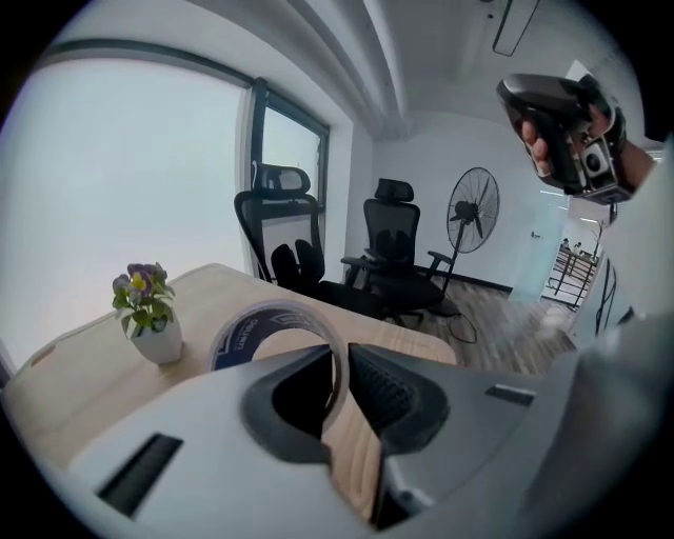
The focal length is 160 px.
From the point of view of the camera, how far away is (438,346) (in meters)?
0.23

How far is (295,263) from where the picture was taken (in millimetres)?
815

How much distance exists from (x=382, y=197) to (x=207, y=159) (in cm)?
118.0

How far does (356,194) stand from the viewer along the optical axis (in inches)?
65.29

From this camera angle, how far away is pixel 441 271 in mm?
2273

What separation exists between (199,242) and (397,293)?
3.863 ft

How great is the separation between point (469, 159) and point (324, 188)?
2.04 m

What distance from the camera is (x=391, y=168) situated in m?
2.04

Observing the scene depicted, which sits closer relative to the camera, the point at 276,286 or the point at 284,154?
the point at 276,286

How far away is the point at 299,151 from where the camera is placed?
112.6 centimetres

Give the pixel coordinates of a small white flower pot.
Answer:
(158,339)

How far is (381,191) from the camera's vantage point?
3.755 ft

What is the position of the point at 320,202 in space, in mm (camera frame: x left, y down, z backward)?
(161, -694, -1570)

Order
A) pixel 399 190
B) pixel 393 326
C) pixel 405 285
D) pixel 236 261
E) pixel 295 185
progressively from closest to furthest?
pixel 393 326, pixel 295 185, pixel 236 261, pixel 405 285, pixel 399 190

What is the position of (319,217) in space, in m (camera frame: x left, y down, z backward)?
(0.178, -0.557, -1.646)

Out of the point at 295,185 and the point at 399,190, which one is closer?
the point at 295,185

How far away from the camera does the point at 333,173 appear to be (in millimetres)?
1446

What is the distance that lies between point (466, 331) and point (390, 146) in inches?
99.47
